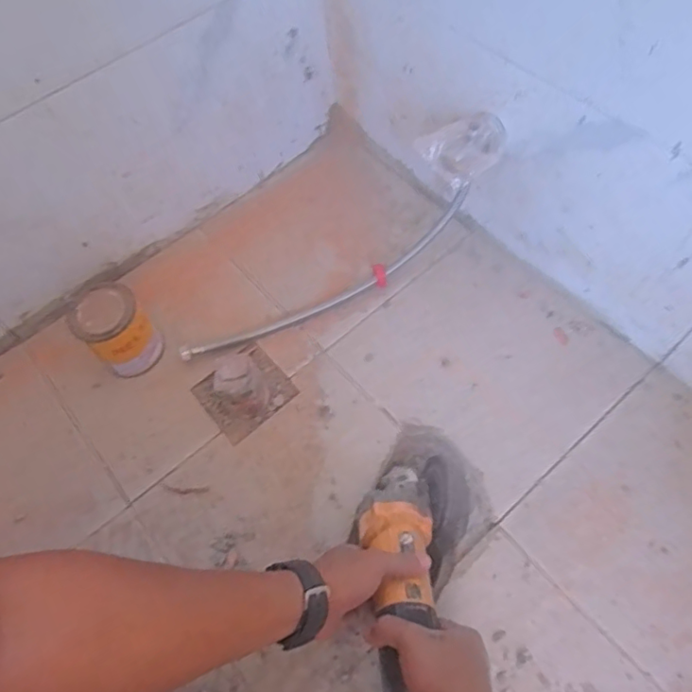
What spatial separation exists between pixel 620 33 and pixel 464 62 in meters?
0.21

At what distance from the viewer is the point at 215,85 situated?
733 mm

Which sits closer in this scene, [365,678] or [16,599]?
[16,599]

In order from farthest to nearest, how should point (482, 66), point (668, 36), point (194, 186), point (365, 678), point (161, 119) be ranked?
point (194, 186) → point (161, 119) → point (482, 66) → point (365, 678) → point (668, 36)

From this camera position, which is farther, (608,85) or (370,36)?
(370,36)

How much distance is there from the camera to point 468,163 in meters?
0.65

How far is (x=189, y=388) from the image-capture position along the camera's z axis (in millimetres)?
745

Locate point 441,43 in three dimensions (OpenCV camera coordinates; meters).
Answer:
(0.111, -0.349, 0.657)

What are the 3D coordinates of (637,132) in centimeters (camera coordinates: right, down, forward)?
(26.9, -19.7, 52.6)

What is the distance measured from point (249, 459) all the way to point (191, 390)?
0.411 ft

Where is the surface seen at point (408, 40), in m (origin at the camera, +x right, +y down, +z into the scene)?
(0.076, -0.370, 0.690)

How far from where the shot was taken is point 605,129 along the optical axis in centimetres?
55.1

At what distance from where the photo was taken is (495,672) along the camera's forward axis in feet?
1.84

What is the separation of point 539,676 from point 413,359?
368 mm

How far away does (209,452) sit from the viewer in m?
0.70

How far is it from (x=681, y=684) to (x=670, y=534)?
142 mm

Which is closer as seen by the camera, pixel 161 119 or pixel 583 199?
pixel 583 199

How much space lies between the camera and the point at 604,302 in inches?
27.74

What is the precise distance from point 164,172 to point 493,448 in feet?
1.83

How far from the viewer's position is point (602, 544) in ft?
2.01

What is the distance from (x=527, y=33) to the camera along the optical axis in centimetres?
55.3

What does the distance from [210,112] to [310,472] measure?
0.49 m

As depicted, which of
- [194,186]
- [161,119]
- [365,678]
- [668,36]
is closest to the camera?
[668,36]
